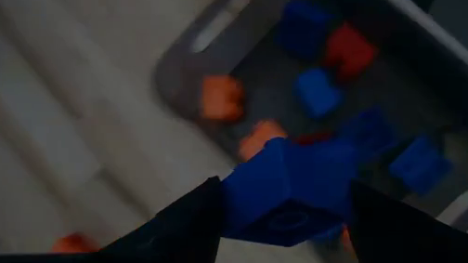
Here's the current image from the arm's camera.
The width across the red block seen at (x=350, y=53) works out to 0.034 m.
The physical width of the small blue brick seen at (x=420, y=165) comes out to 0.032 m.
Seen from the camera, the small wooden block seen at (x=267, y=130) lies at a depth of 0.222 m.
